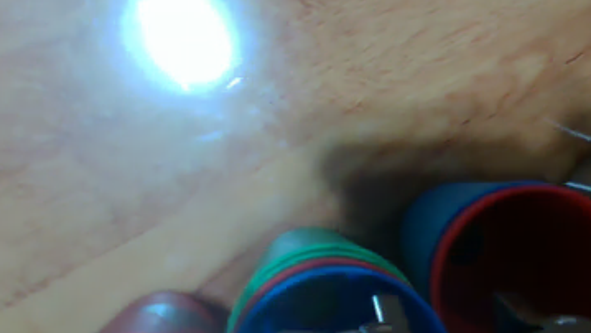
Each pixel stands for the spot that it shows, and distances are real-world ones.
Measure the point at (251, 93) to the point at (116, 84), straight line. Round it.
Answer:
6 cm
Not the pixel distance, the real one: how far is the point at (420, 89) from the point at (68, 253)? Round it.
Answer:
19 cm
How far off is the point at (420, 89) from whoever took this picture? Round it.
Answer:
36 cm
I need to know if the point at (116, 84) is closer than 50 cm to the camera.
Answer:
Yep
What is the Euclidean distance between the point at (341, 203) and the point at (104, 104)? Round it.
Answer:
12 cm
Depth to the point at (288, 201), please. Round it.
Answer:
36 cm
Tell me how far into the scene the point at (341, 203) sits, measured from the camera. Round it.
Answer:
37 cm
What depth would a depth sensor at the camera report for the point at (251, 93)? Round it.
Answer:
36 cm
